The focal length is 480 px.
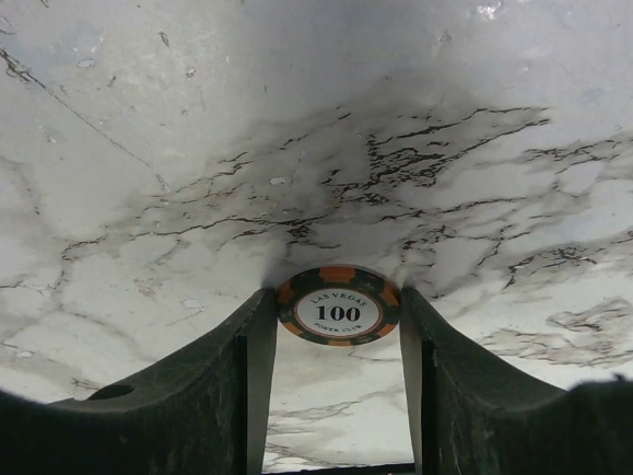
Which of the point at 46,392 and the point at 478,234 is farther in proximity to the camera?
the point at 46,392

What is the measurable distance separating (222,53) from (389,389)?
0.149m

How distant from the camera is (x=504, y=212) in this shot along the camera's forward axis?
4.67 inches

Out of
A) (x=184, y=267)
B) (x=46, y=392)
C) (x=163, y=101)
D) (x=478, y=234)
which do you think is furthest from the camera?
(x=46, y=392)

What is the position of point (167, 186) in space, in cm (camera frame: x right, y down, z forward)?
(-3.7, -1.3, 12.2)

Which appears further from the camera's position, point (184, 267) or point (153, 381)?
point (184, 267)

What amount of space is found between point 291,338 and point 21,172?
0.095m

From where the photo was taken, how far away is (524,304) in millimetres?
146

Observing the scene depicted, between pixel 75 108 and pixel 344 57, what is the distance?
60 millimetres

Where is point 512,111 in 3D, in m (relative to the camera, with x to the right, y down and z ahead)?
(0.042, -0.027, 0.097)

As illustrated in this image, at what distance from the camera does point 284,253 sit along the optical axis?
137 mm

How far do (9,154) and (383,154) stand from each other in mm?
89

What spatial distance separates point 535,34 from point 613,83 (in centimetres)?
2.1

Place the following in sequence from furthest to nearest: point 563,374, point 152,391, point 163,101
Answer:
point 563,374
point 163,101
point 152,391

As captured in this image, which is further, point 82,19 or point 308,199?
point 308,199

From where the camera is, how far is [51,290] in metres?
0.159

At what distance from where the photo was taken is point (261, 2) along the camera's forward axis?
87 mm

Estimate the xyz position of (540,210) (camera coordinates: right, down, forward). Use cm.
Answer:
(5.8, -0.7, 11.7)

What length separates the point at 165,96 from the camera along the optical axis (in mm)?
103

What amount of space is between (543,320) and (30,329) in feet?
0.592

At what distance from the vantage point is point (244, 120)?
106 mm

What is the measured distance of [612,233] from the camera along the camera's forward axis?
120 millimetres

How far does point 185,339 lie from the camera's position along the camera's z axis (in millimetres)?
176
